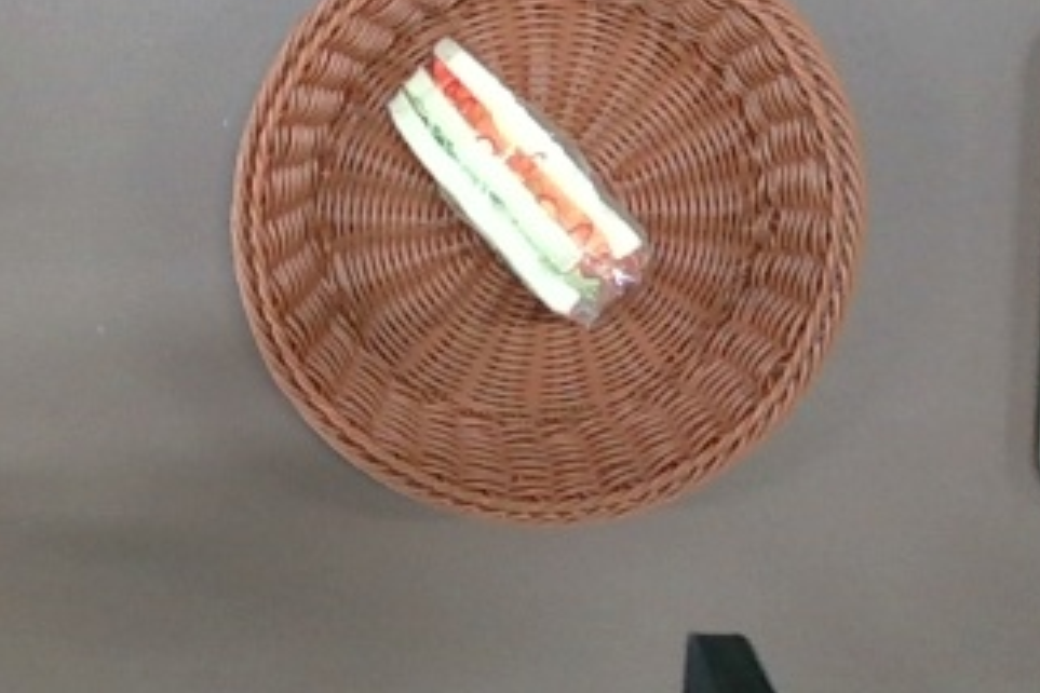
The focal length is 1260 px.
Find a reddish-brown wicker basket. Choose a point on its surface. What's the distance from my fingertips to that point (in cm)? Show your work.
Where the fingertips would meet: at (324, 652), depth ≈ 16.3 cm
Reddish-brown wicker basket: at (672, 63), depth ≈ 61.3 cm
Forward = object depth − fingertip depth = 61.3 − 16.3 = 45.0 cm
Right of the fingertips ≈ 13.6 cm
Down from the fingertips ≈ -14.4 cm
Total distance = √(forward² + right² + down²) = √(45.0² + 13.6² + (-14.4)²) = 49.2 cm
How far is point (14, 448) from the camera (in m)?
0.66
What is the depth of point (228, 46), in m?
0.63
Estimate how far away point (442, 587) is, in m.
0.67
